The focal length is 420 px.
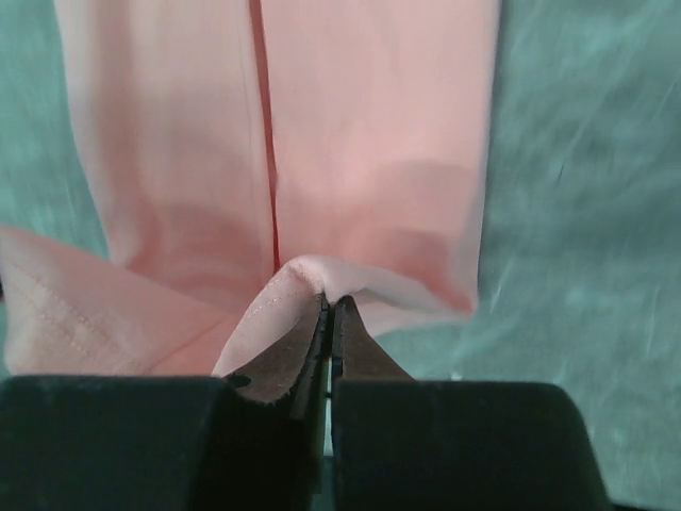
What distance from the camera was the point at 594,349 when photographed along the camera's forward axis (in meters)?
0.211

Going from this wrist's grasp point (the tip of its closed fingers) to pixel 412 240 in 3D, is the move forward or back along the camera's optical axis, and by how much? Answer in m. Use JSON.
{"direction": "forward", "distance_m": 0.052}

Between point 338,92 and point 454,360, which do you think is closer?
point 338,92

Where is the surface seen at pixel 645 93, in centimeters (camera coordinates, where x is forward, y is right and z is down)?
(16.6, 11.9, -6.4)

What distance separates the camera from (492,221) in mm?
201

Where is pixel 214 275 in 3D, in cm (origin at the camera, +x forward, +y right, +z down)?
(23.7, -7.7, 1.2)

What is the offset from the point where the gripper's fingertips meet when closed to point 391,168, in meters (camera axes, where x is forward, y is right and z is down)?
(0.046, 0.025, -0.058)

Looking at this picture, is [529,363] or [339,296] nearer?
[339,296]

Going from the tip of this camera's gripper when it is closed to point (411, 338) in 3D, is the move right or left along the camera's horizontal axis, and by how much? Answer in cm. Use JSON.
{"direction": "right", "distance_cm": 4.0}

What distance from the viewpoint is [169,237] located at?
24.2cm

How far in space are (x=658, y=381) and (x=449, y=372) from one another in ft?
0.337

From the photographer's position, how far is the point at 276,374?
0.080 meters

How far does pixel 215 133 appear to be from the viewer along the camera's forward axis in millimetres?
214

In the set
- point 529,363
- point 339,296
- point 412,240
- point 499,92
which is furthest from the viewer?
point 529,363

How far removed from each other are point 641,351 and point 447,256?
10.9 centimetres

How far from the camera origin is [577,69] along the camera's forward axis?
0.555ft

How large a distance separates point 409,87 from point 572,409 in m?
0.172

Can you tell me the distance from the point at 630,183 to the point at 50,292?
248 millimetres

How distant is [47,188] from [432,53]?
0.815ft

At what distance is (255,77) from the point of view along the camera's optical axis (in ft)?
0.658

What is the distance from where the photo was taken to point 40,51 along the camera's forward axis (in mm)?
229

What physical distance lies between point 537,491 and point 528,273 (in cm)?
19.2

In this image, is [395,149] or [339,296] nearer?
[339,296]

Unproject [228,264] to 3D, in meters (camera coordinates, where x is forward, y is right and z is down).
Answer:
(0.234, -0.068, 0.006)

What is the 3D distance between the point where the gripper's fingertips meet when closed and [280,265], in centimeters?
8.5

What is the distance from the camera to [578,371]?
0.712 feet

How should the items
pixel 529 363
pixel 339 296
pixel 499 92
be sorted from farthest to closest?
pixel 529 363 > pixel 499 92 > pixel 339 296
